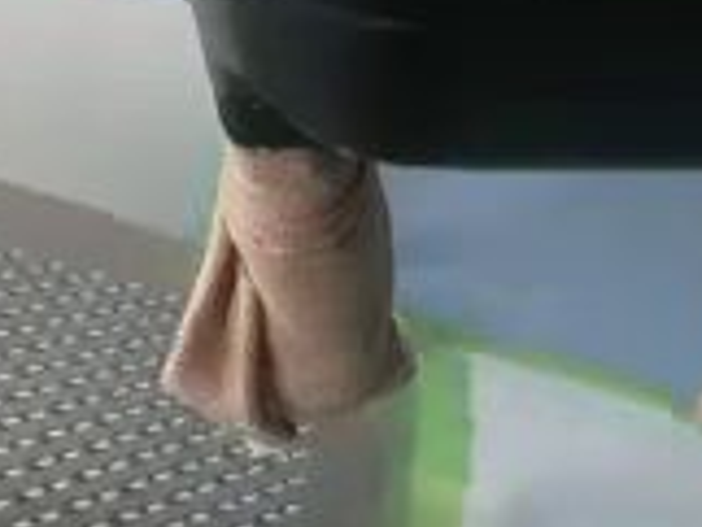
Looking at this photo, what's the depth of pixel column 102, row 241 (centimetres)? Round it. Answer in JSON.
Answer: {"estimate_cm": 78}
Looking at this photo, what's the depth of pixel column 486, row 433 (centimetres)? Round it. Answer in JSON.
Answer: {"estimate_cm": 73}
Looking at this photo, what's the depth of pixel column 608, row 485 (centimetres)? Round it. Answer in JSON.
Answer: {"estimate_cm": 72}
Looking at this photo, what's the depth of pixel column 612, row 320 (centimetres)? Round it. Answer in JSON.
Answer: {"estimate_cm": 87}
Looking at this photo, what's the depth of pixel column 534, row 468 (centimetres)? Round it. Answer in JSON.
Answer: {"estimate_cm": 71}
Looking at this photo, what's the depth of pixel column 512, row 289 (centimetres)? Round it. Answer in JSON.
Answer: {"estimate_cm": 87}
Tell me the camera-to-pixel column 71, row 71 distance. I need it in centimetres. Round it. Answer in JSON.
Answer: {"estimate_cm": 94}
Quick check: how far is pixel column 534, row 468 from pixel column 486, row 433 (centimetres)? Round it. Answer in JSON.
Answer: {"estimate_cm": 3}
